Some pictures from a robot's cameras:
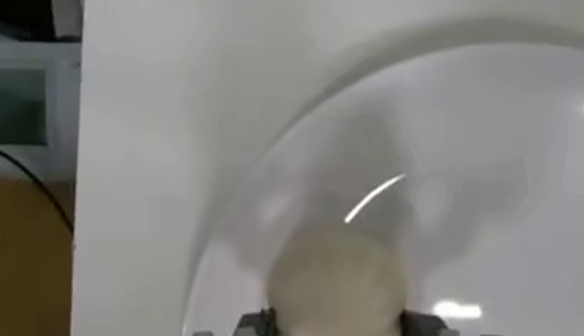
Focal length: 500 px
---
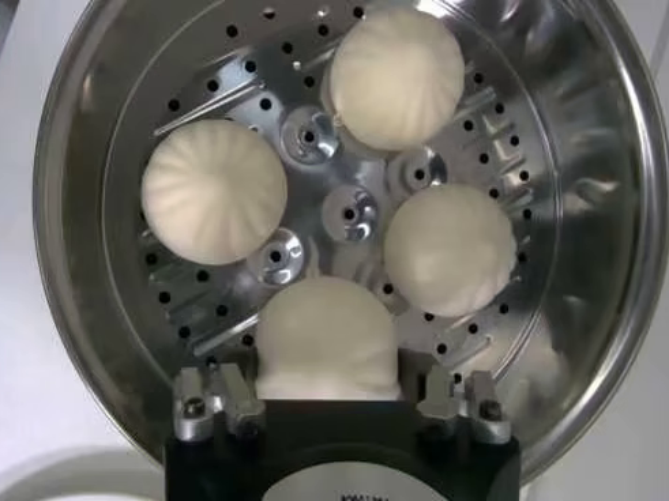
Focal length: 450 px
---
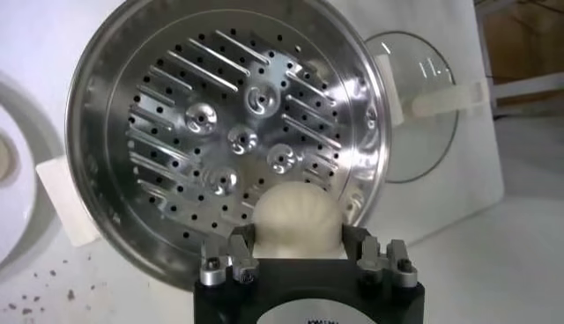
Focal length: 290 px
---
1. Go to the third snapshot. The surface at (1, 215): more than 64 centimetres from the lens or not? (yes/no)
no
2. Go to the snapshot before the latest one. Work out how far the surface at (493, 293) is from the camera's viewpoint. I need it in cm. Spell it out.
twenty-six centimetres
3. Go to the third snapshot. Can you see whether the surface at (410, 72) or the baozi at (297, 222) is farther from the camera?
the surface at (410, 72)
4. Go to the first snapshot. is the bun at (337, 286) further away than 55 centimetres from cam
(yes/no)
no
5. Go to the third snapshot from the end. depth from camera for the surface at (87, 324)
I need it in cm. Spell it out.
twenty-seven centimetres
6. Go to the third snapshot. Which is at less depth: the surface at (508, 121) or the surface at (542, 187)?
the surface at (542, 187)
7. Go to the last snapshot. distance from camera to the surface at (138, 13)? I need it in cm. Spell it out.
twenty-four centimetres
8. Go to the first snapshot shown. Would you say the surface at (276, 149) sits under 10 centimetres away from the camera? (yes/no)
no
